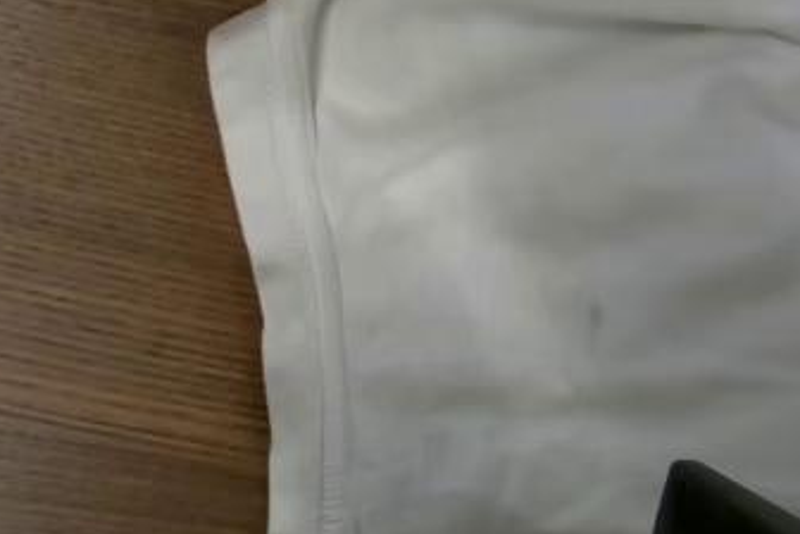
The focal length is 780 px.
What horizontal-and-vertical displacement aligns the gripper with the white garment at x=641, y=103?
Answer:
You'd go 0.083m to the right and 0.016m up.
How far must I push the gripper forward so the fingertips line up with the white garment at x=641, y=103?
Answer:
Around 0.112m forward.
